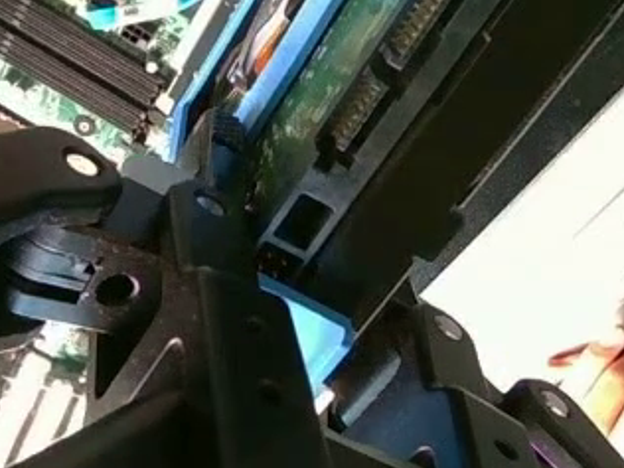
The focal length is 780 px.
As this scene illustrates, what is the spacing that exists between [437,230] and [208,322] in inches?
1.78

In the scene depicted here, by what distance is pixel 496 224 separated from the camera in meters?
0.445

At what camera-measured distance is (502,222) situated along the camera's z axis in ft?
1.455

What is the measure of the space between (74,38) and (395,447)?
12.29 inches

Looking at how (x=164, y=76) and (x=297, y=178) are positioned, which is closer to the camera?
(x=297, y=178)

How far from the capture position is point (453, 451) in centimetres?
9.7

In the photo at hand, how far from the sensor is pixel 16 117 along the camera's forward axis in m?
0.399

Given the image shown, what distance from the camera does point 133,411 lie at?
0.081 meters

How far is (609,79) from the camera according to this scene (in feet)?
0.698

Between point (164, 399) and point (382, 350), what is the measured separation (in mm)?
53

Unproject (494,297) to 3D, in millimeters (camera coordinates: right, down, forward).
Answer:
(105, 37, 470)

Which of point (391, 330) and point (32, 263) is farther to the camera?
point (391, 330)

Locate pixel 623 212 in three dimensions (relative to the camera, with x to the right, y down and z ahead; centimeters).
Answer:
(16.4, -1.1, 43.6)

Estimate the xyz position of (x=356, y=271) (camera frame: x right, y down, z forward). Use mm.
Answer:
(7, 6, 125)

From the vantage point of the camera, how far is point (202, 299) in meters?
0.093

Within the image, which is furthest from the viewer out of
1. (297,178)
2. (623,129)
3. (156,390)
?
(623,129)

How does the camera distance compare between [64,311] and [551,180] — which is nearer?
[64,311]

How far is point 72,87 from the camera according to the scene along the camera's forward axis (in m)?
0.384

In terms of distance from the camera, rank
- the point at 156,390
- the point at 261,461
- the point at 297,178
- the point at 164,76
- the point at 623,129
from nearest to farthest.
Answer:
the point at 261,461, the point at 156,390, the point at 297,178, the point at 164,76, the point at 623,129

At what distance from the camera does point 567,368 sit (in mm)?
481

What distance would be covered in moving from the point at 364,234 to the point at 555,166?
0.325 m

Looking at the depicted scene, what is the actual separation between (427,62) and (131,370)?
0.192 feet
